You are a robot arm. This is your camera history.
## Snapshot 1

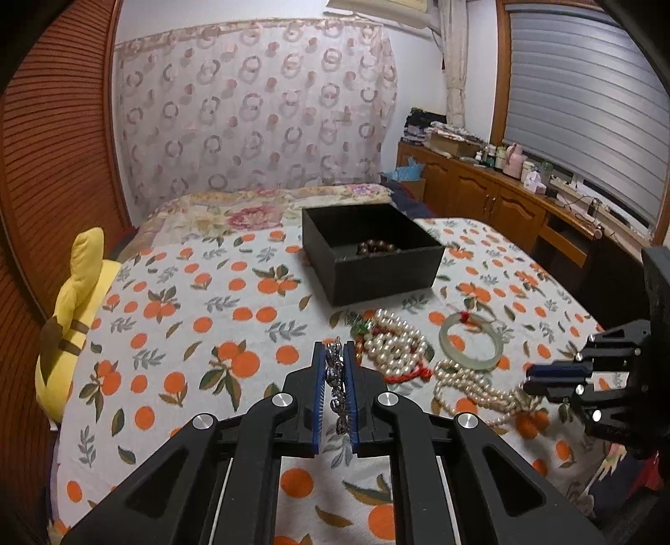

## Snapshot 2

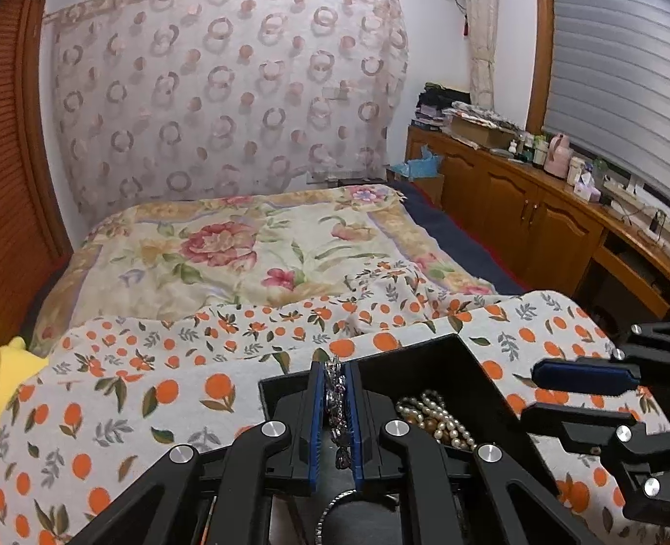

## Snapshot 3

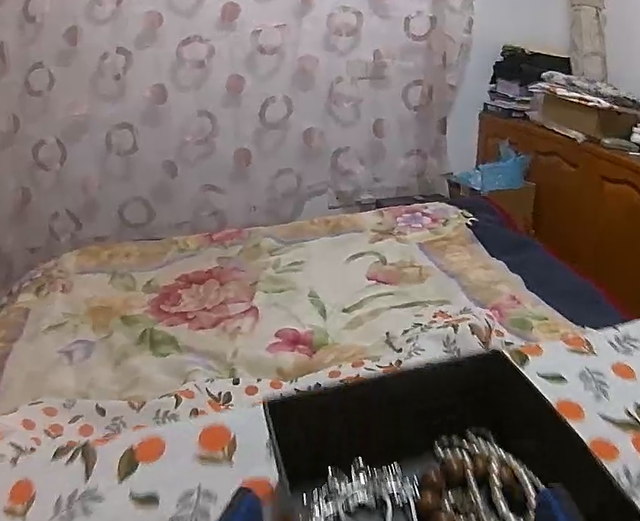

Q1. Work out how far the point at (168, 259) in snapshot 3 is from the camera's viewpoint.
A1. It's roughly 124.5 cm from the lens.

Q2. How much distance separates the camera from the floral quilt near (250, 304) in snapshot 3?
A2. Approximately 99.8 cm.

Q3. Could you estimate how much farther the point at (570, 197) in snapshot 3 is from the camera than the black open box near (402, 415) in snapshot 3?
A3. 141.0 cm, approximately.

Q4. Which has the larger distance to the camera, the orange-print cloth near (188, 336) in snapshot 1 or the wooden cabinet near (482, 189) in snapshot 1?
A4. Probably the wooden cabinet.

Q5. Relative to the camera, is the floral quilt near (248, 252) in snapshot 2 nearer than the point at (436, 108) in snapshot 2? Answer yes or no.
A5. yes

